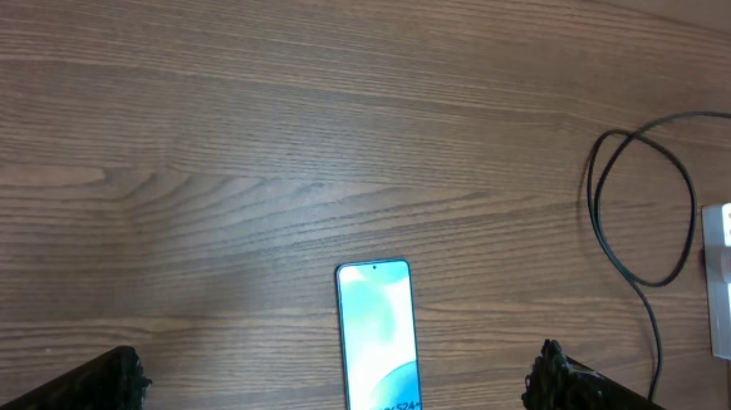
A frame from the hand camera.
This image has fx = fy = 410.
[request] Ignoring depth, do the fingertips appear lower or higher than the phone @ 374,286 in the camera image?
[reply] lower
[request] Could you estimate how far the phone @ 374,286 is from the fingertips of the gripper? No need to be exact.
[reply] 30 cm
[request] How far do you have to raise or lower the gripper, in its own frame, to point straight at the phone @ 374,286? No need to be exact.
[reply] 15 cm down
